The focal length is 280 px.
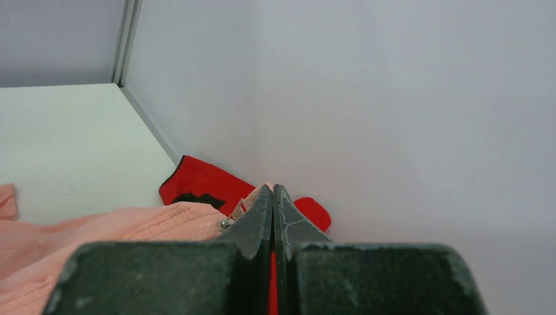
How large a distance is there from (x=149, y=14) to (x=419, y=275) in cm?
87.5

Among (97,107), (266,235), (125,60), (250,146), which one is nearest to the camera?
(266,235)

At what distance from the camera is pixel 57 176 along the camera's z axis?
0.595 meters

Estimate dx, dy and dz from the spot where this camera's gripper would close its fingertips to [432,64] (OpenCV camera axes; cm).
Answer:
(22.3, -15.0, 25.0)

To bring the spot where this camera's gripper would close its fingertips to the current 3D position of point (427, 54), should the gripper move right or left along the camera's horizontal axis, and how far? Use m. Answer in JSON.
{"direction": "right", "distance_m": 0.216}

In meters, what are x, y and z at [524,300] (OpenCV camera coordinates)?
(0.356, 0.203, 0.404)

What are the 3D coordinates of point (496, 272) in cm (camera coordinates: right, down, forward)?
(32.6, 16.7, 41.5)

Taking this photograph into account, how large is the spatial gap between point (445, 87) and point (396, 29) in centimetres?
11.0

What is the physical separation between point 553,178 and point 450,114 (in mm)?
142

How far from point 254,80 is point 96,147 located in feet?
1.404

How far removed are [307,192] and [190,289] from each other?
555mm

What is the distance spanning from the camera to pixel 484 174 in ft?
1.299

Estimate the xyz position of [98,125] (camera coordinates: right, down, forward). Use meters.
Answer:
(-0.463, -0.087, 0.731)

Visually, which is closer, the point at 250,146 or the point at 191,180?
the point at 250,146

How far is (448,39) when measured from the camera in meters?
0.381

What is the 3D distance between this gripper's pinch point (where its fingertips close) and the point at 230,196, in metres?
0.506

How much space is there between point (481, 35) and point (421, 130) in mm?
141

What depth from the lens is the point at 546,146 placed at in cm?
35.1

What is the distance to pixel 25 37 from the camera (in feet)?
2.145

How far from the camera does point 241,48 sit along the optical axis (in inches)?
23.10

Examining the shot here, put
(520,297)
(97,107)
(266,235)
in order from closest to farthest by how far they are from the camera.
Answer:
(266,235) → (520,297) → (97,107)

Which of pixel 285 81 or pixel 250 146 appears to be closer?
pixel 285 81

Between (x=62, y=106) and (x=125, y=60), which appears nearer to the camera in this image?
(x=62, y=106)

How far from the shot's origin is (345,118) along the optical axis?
0.494 m

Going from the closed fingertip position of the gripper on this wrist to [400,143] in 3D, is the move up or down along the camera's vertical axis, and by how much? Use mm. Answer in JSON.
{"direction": "up", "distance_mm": 41}

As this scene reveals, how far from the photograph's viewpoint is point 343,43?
46.5 centimetres

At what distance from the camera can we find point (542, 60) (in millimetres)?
334
